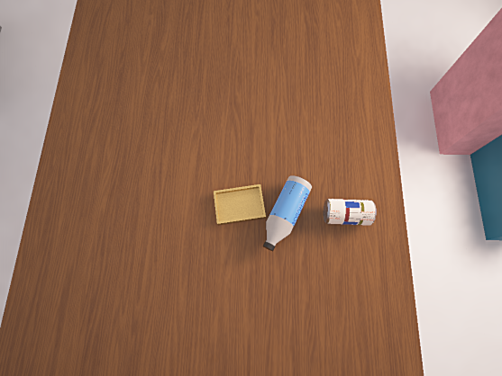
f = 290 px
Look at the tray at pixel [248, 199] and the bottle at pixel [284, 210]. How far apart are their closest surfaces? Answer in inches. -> ~0.5 inches
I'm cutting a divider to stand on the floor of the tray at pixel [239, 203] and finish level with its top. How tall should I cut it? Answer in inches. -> ~0.5 inches
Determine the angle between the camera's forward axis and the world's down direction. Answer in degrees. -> ~20°
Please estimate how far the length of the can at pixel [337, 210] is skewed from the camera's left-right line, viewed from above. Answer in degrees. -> ~3°
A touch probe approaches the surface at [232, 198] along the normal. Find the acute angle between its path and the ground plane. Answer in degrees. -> ~90°
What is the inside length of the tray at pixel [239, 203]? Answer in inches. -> ~4.8 inches
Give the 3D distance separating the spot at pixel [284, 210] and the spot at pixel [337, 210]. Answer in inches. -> ~5.3 inches
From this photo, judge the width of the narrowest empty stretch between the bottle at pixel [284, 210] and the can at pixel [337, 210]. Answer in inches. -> ~1.9 inches
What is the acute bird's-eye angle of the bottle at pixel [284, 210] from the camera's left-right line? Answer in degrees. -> ~63°
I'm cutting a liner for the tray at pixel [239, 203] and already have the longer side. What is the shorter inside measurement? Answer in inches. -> ~3.3 inches
